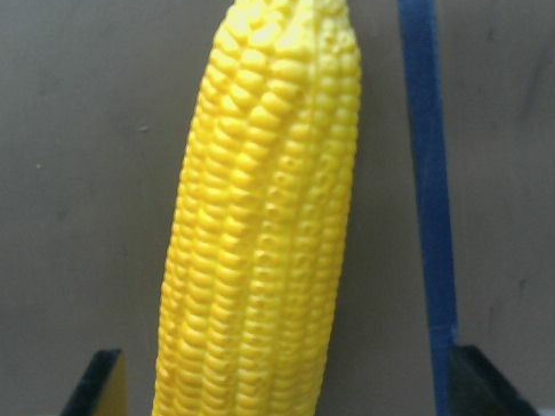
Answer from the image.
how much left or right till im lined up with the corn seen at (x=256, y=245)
0.9 cm left
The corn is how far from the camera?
12.9 cm
